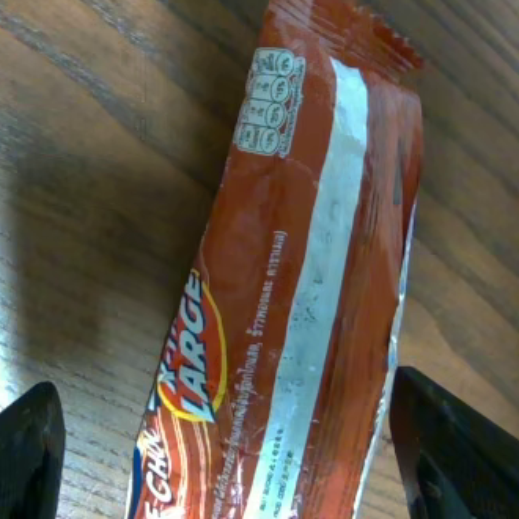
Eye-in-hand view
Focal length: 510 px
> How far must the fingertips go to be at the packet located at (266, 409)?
0.015 metres.
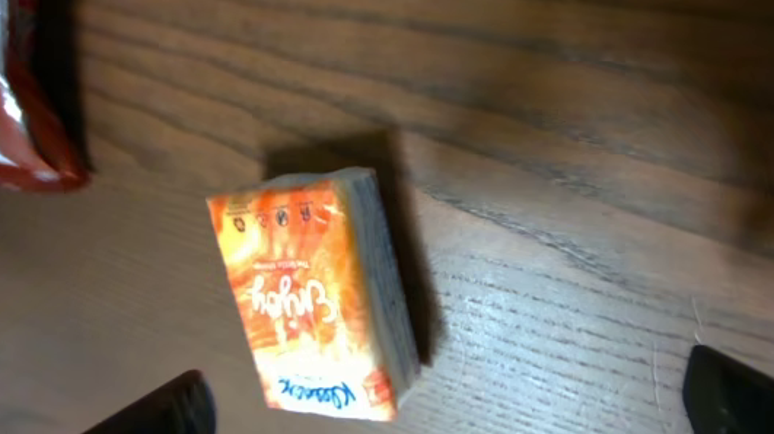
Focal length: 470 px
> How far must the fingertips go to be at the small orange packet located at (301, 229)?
0.062 metres.
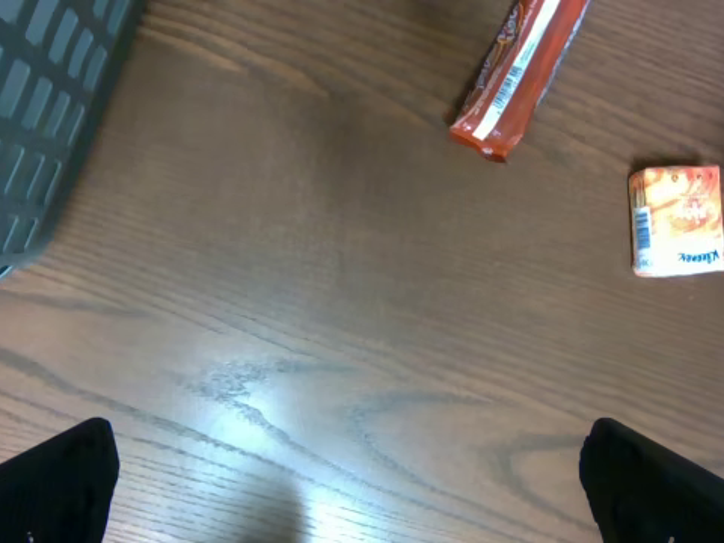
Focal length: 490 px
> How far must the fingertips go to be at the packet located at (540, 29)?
0.327 metres.
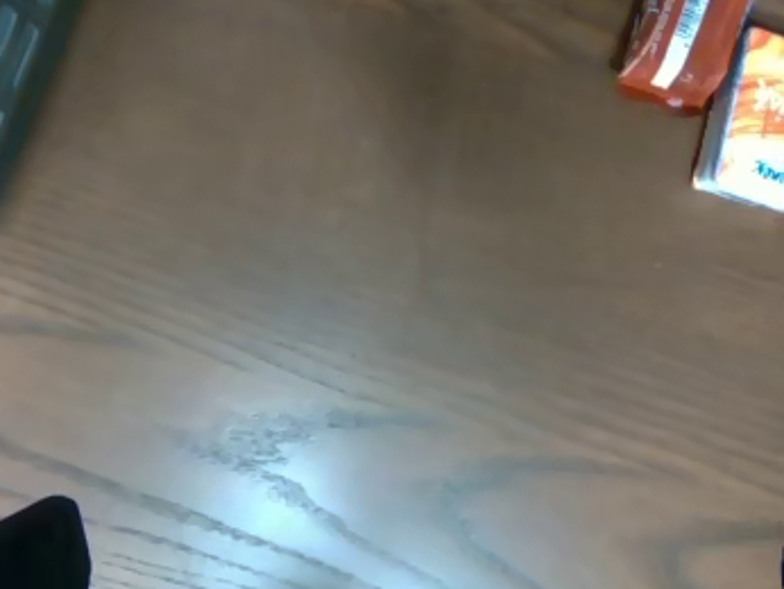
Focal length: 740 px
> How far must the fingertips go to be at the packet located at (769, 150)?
0.298 metres.
